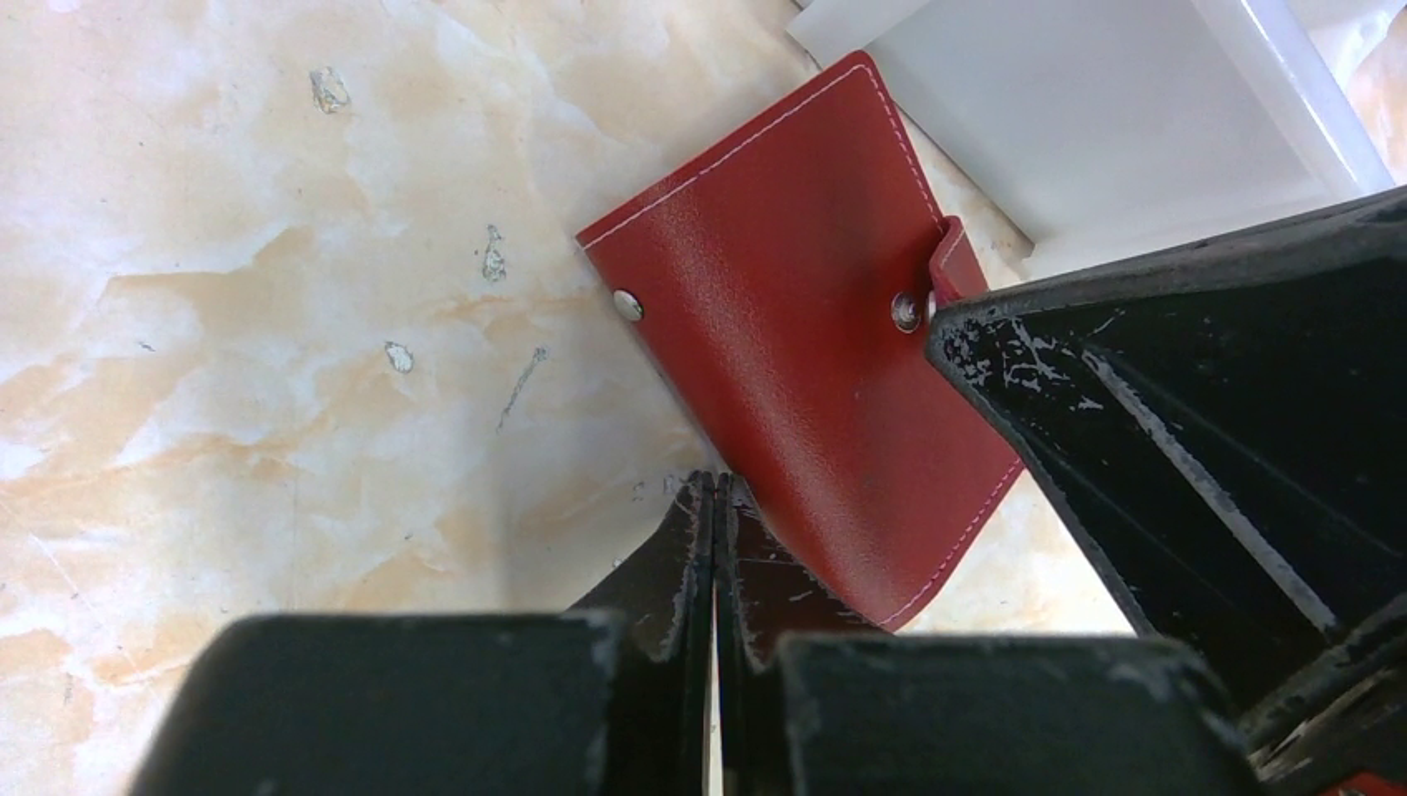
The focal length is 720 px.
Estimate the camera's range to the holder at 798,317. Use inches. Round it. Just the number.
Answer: 6
